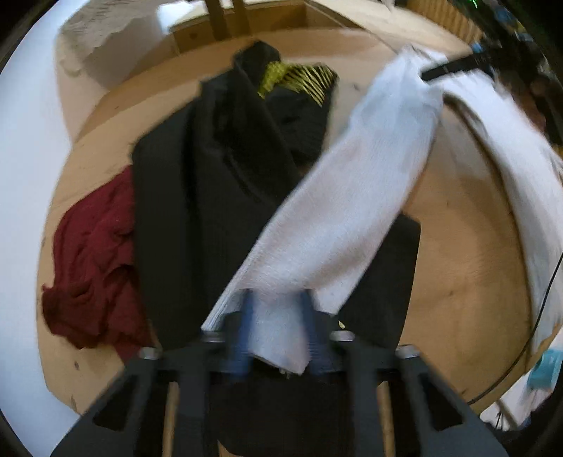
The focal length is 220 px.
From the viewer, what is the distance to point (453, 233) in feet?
0.470

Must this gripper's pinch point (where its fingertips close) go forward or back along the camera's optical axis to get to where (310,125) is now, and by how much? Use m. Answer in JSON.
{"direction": "forward", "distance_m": 0.045}

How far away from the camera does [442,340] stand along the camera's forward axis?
0.117m

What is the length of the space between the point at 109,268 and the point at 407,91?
387mm

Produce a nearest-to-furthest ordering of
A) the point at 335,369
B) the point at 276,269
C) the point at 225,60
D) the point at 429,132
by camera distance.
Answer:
the point at 335,369, the point at 276,269, the point at 429,132, the point at 225,60

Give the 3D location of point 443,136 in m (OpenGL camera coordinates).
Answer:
(0.191, 0.117, -0.177)

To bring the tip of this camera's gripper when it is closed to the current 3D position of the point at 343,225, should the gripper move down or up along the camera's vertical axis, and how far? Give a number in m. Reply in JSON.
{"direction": "up", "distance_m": 0.043}

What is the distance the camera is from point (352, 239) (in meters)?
0.140

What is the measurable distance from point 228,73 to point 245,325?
0.249m

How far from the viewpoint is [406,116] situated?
181mm

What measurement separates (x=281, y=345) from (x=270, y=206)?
9.0 cm

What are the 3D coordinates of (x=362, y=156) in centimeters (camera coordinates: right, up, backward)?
(6.9, 6.7, -16.1)

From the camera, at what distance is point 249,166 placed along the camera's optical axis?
0.161 metres

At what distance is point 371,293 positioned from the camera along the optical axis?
134 millimetres

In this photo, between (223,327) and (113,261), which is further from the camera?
(113,261)

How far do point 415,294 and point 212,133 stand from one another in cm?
20.8

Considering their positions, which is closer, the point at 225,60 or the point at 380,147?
the point at 380,147

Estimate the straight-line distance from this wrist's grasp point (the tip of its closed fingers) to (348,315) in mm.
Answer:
49

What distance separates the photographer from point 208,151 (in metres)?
0.160

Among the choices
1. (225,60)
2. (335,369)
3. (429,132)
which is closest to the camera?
(335,369)

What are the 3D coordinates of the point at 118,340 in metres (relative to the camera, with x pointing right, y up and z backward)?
(-0.149, -0.096, -0.144)

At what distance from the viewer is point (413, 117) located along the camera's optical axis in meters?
0.181

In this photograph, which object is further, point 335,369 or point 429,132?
point 429,132

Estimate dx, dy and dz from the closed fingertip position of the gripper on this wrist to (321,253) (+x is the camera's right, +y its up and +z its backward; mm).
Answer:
(26, 24, -2)

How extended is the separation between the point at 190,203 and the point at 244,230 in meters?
0.050

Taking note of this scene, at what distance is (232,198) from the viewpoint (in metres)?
0.149

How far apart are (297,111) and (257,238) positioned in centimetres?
12.7
